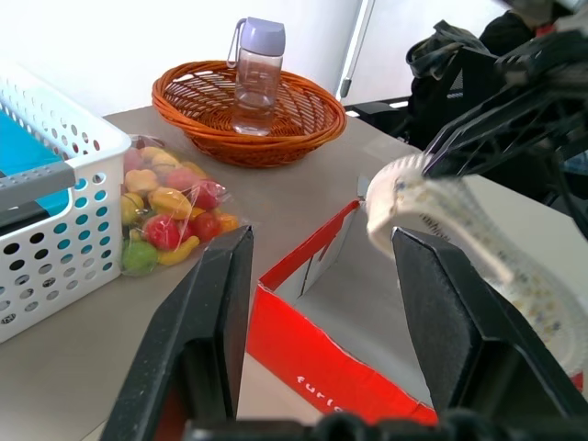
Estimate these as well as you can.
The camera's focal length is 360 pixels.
Is the point at <468, 337> or the bottle near <254, 64> the nearer one? The point at <468, 337>
How far from the bottle near <254, 64> is the point at <453, 54>? Around 85.5 cm
The point at <316, 144> — depth? Around 44.5 cm
Check which of the point at <218, 262> and the point at <262, 156> is farther from the camera. The point at <262, 156>
Is it more than 50 cm from the camera to the point at <158, 175>? Reply YES or NO. NO
Judging by depth only, is the point at <119, 239> nearer to the viewer than the point at <453, 54>? Reply YES or NO. YES
Please determine how far apart the point at <316, 144> and the point at <158, 175> are. Around 19.2 cm
The point at <468, 337> and the point at <218, 262>: distance? Around 4.8 cm
